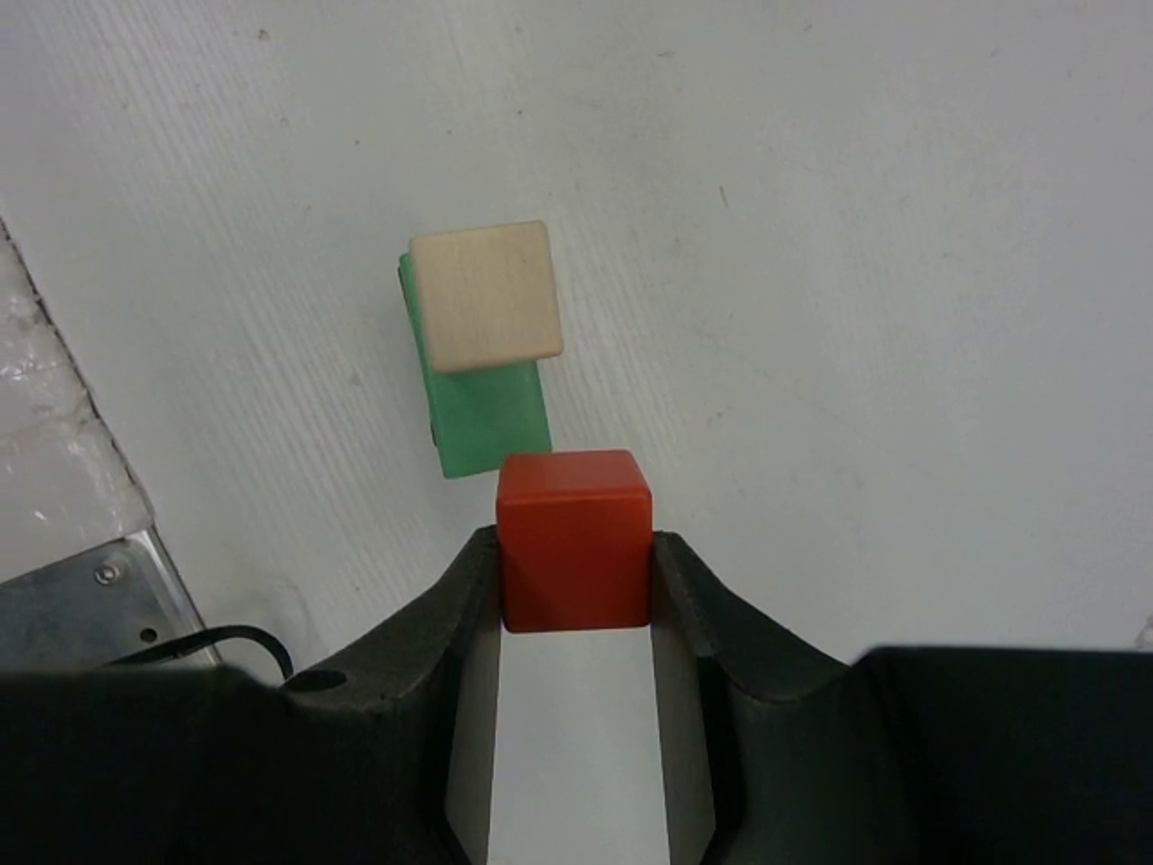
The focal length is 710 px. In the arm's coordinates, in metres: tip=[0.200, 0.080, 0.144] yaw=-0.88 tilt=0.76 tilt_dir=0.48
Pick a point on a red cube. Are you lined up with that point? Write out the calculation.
Red cube: at (573, 512)
Spot straight below the gripper: (584, 528)
Gap right in the image ≈ -0.006 m
Gap up in the image ≈ 0.009 m
Image right, in the arm's axes = (cos(yaw), sin(yaw)) = (cos(-0.88), sin(-0.88)) = (0.637, -0.771)
Image up, in the arm's axes = (-sin(yaw), cos(yaw)) = (0.771, 0.637)
Move = gap right * image right + gap up * image up = -0.006 * (0.637, -0.771) + 0.009 * (0.771, 0.637) = (0.003, 0.010) m
New position = tip + move = (0.200, 0.080) + (0.003, 0.010) = (0.203, 0.090) m
Distance to move = sqrt(0.003^2 + 0.010^2) = 0.010 m
Lined up (within 0.02 m)? 0.010 < 0.02, so yes
